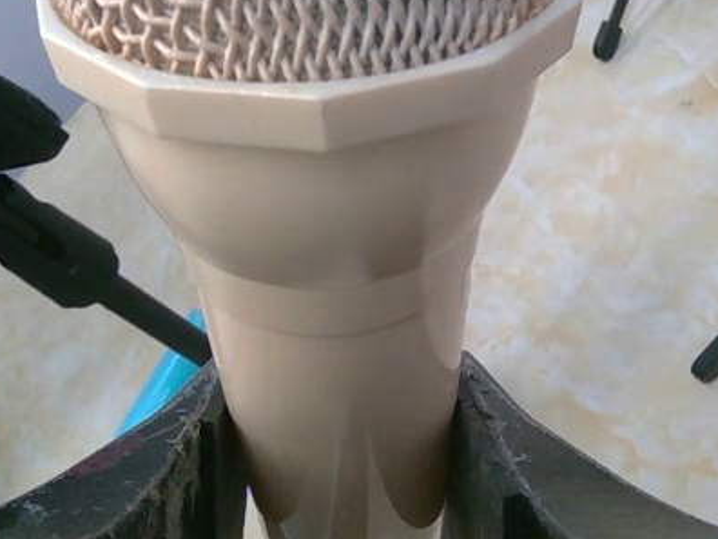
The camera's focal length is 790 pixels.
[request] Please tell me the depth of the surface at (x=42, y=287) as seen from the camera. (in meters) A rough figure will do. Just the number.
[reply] 0.23
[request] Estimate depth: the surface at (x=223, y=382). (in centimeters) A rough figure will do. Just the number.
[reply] 11
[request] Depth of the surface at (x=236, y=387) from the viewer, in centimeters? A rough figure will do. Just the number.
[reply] 11
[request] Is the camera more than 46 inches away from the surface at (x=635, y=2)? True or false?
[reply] false
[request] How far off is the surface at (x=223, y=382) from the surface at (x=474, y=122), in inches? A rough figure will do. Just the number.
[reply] 2
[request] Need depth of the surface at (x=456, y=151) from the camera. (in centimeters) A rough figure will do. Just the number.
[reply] 8
